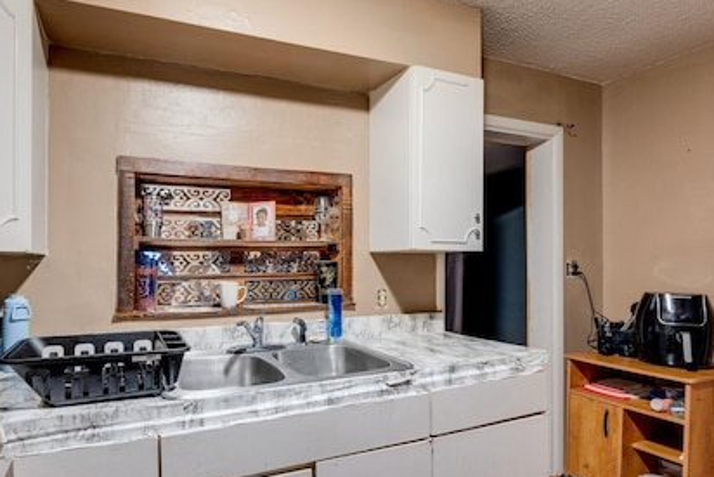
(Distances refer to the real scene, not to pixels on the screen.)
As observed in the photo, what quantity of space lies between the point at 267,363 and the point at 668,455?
2.05m

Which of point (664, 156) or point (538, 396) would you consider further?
point (664, 156)

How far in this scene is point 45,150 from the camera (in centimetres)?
151

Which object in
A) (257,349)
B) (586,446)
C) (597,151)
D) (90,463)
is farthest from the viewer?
(597,151)

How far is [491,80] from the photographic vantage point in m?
2.78

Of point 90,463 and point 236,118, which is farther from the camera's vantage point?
point 236,118

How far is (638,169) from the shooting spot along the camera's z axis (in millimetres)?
3022

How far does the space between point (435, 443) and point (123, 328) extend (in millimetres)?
1193

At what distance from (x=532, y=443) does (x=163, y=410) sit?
137 centimetres

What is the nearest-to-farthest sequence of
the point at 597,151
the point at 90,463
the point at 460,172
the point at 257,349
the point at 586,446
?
1. the point at 90,463
2. the point at 257,349
3. the point at 460,172
4. the point at 586,446
5. the point at 597,151

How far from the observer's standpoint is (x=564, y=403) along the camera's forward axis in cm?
292

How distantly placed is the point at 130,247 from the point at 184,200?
1.02ft

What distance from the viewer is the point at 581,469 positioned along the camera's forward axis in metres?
2.71

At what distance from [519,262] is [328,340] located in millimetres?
2166

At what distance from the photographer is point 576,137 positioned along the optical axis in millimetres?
3100

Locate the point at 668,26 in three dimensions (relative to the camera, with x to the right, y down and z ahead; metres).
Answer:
(1.45, -0.99, 2.53)

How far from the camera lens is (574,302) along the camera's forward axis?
3014 millimetres

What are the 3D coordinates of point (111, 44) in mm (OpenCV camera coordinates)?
(-903, -709, 1617)

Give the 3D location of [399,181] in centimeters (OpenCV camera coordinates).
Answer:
(17, -24, 205)

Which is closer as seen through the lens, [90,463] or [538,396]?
[90,463]

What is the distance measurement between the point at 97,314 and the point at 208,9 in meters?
1.15

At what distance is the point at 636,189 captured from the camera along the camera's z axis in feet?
9.91

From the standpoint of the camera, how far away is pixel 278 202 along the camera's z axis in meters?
2.07
